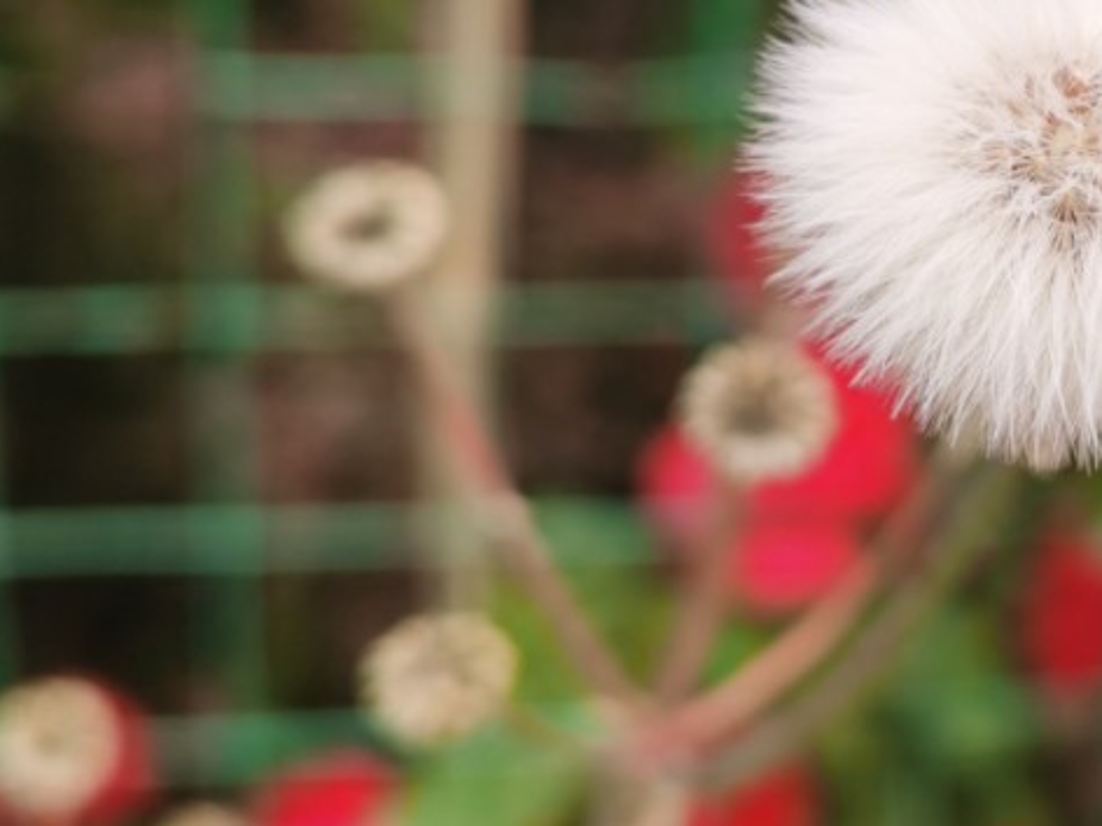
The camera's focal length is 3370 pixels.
Operator: Tell me which of the brown stem at (512, 516) and the dandelion seed at (1054, 166) is more distant from the lens.
Robot: the brown stem
Operator: Could you tell me the width of the dried flower receptacle at (440, 677)?
Robot: approx. 0.009 metres
